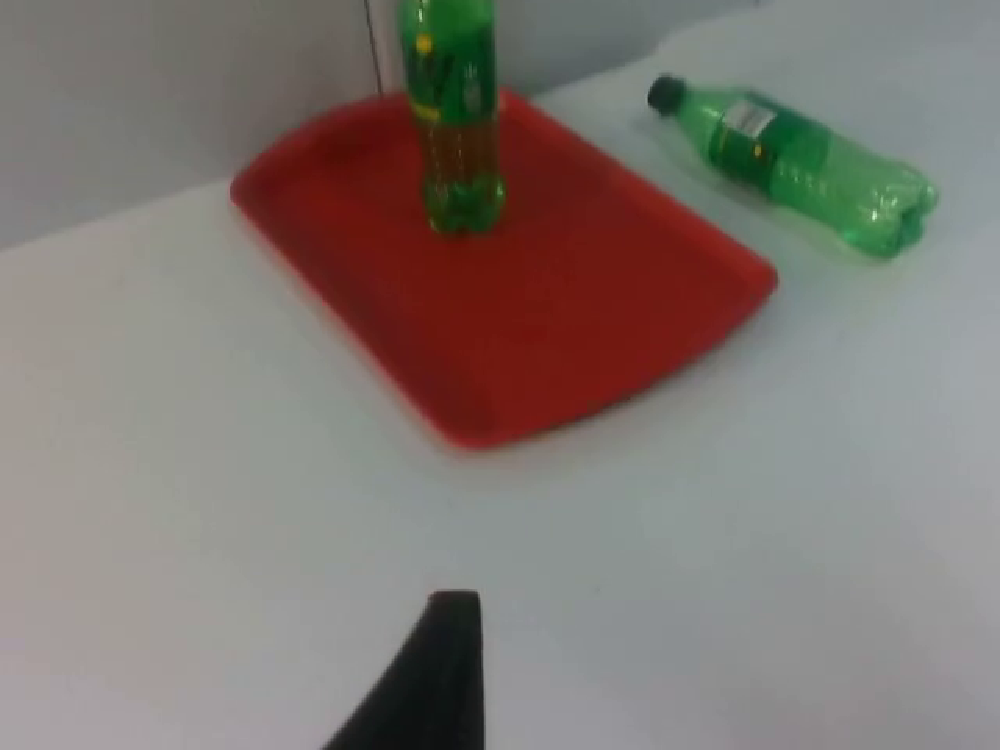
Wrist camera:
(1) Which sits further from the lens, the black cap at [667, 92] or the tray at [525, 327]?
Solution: the black cap
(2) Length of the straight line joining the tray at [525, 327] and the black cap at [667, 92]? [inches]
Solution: 10.1 inches
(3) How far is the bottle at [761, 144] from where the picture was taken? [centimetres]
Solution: 67.3 centimetres
